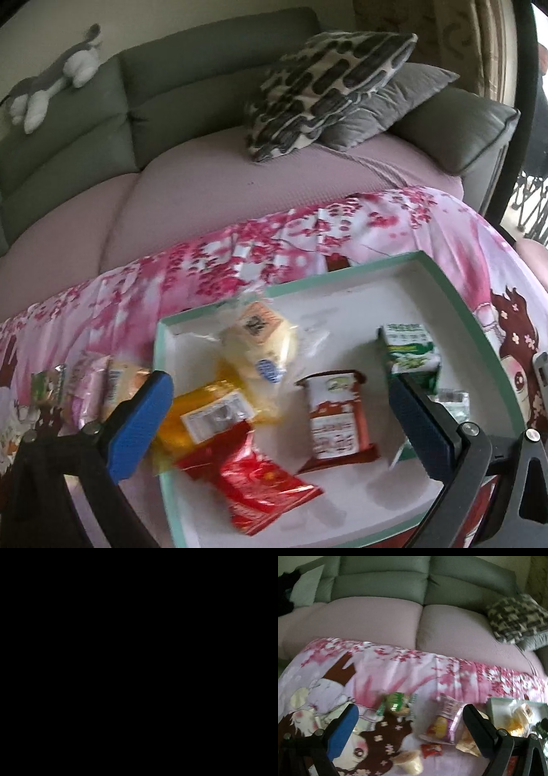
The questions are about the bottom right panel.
measured depth of the small red wrapper at <430, 749> (cm) = 19.4
measured depth of the green packet at <396, 701> (cm) = 24.7
measured depth of the pink blossom-print cloth at <401, 658> (cm) = 36.5
measured depth of the pale bun at <410, 762> (cm) = 15.9
measured depth of the purple-and-yellow pouch at <441, 726> (cm) = 21.0
measured depth of pixel <430, 752> (cm) = 19.1
the pink blossom-print cloth at <401, 658>–the pale bun at <410, 762> distance (cm) = 26.7
3D distance between pixel <463, 609> and the purple-and-yellow pouch at <441, 726> (cm) = 80.8
